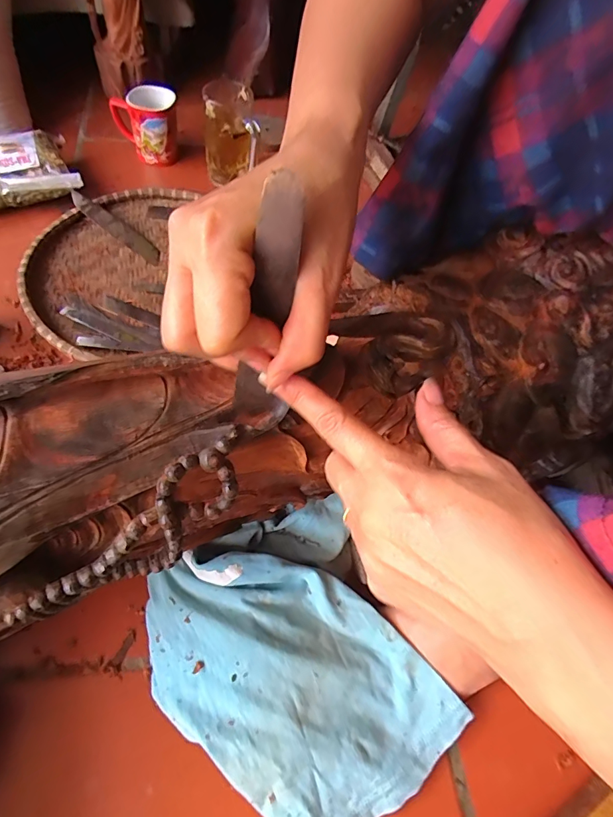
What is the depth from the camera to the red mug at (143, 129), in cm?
69.4
